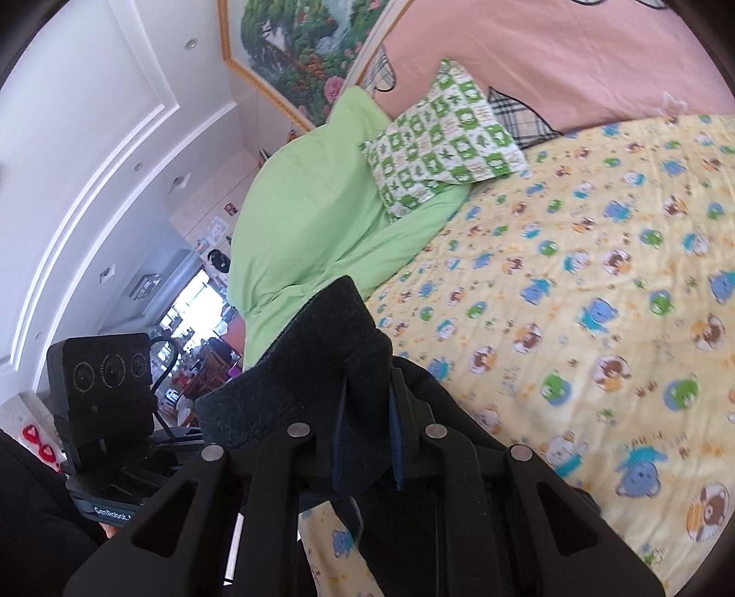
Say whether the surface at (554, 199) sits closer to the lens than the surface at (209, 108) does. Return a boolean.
true
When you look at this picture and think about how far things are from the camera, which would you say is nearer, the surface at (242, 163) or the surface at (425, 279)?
I'd say the surface at (425, 279).
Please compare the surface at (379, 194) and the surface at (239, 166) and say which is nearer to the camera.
Looks like the surface at (379, 194).
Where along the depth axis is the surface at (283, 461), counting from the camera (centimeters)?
Roughly 6.6cm.
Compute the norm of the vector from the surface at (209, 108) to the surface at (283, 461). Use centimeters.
Straight line: 257.0cm.
